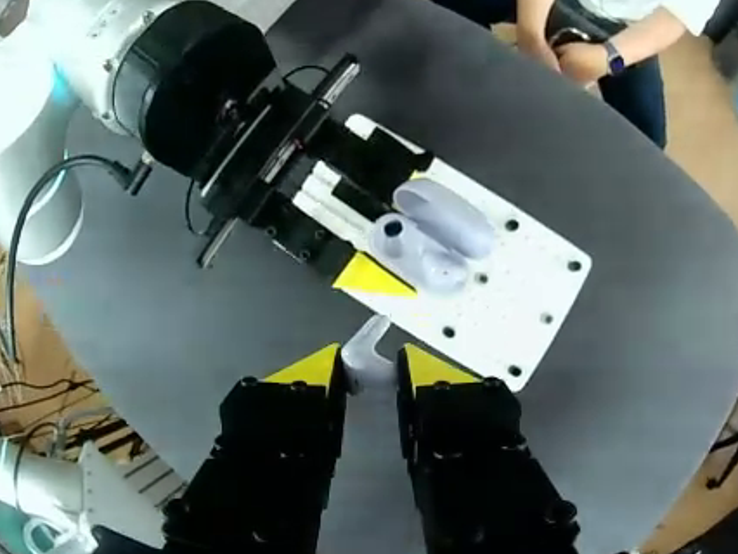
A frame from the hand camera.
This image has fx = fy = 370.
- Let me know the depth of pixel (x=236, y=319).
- 372 millimeters.
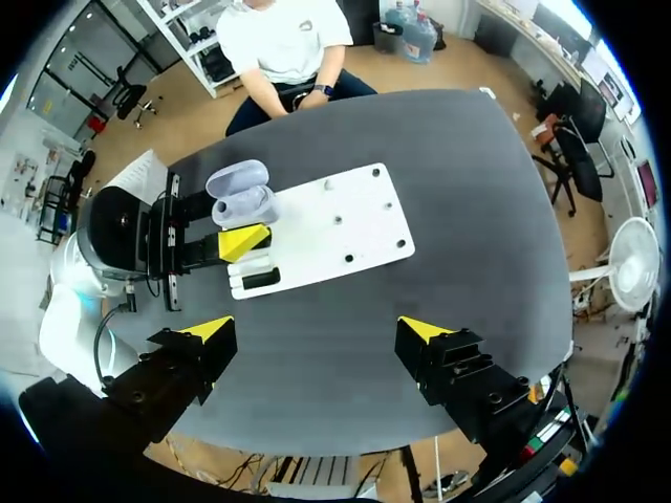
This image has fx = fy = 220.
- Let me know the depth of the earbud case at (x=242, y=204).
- 148 millimeters.
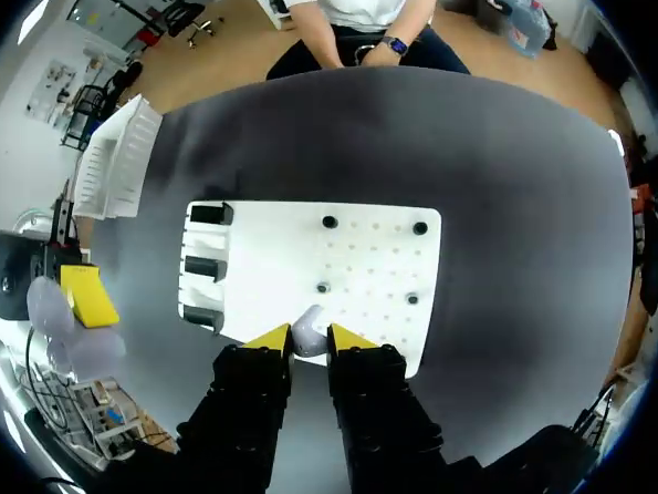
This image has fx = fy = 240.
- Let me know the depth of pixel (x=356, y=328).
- 205 millimeters.
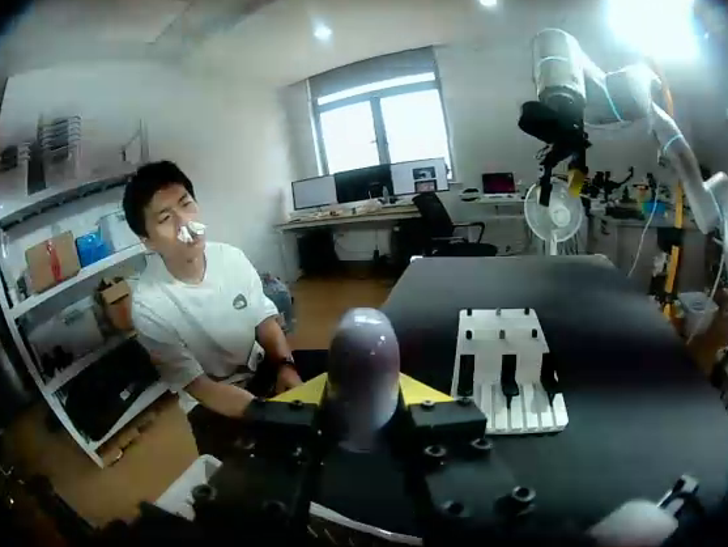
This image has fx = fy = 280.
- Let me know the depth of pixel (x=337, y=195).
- 2962 millimeters.
